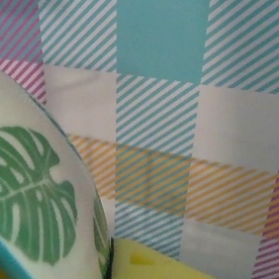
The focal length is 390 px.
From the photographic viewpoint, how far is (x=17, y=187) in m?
0.053

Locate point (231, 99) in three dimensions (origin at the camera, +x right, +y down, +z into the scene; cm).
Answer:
(8.9, -4.0, 39.0)

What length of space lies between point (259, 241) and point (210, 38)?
0.244 m

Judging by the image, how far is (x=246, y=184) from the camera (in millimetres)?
436

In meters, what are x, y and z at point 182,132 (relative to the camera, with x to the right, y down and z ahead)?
(0.045, -0.008, 0.424)

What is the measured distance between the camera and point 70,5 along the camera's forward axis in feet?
1.249

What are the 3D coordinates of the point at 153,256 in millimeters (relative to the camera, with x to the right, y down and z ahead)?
(3, 24, 83)

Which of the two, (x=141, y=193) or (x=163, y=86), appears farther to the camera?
(x=141, y=193)

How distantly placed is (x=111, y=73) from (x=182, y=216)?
0.196 metres

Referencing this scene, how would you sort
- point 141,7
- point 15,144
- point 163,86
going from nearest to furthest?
point 15,144 < point 141,7 < point 163,86

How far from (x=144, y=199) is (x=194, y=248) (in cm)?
8.9

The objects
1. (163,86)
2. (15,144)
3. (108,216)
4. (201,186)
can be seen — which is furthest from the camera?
(108,216)

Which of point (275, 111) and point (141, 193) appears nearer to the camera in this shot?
point (275, 111)

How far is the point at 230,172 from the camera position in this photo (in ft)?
1.423

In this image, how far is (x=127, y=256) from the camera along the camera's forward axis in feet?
0.270

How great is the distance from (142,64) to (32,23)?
0.422ft

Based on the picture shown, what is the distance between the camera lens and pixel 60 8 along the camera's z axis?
38.5 centimetres

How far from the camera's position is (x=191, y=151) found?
43.2 centimetres

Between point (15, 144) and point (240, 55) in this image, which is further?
point (240, 55)

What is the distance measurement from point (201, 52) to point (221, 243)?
0.783 ft

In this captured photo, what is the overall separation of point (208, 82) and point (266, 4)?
3.44 inches

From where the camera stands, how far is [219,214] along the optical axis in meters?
0.466

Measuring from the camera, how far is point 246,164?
1.388ft
